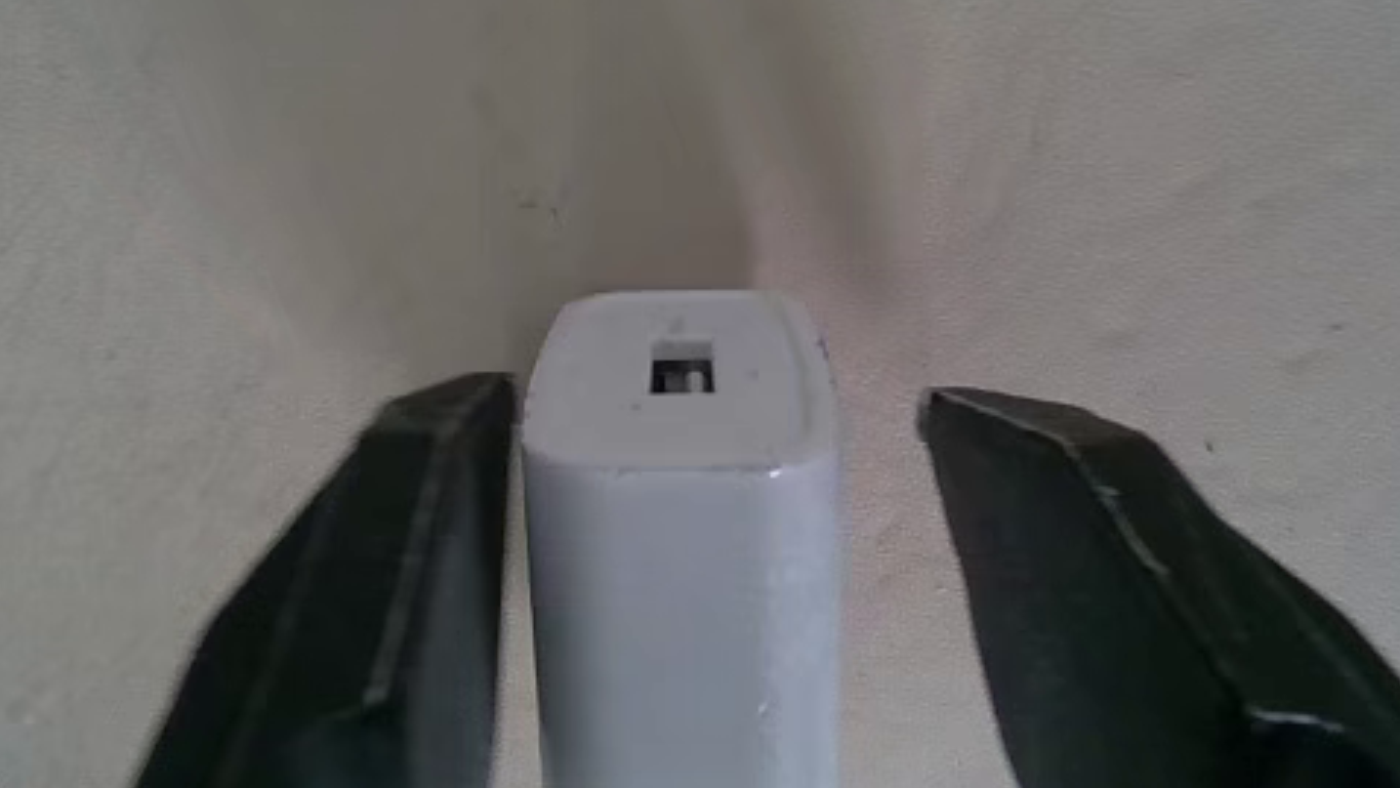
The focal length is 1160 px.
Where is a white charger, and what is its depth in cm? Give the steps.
Location: (683, 596)
Opposite edges: (533, 629), (840, 622)
Size in pixels = √((840 - 533)² + (629 - 622)²) = 307 px
True size ≈ 2.3 cm
Depth = focal length · true size / size in pixels = 1160 · 2.3 / 307 = 8.7 cm
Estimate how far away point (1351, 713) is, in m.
0.06
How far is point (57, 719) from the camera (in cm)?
12.9
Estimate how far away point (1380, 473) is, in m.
0.12
